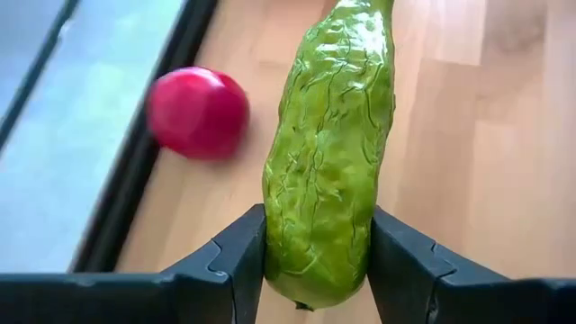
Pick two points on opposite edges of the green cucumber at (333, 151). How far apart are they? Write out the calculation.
Actual span ≈ 3.5 cm
Opposite edges: (274, 141), (382, 160)
Apparent span = √((382 − 274)² + (160 − 141)²) = 110 px
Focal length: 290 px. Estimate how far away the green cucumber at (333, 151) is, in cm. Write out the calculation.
Distance from the camera = focal length × actual span / apparent span = 290 × 3.5 / 110 = 9.2 cm
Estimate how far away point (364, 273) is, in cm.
8.8
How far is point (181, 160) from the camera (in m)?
0.238
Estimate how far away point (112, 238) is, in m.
0.218
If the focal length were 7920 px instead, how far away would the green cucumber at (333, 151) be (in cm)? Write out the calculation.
Distance from the camera = focal length × actual span / apparent span = 7920 × 3.5 / 110 = 252.0 cm
